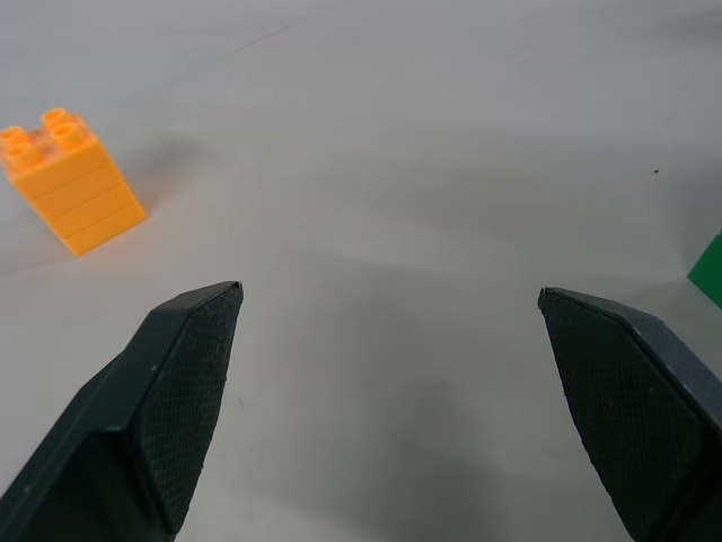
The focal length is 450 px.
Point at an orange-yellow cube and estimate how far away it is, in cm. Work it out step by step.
Location: (61, 168)
Opposite edges: (35, 130), (105, 239)
Span in pixels = √((105 - 35)² + (239 - 130)²) = 130 px
Actual span ≈ 4.9 cm
Depth = focal length × actual span / span in pixels = 450 × 4.9 / 130 = 17.0 cm
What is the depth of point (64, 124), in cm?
17.2
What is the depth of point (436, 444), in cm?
10.9
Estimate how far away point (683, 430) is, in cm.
5.9
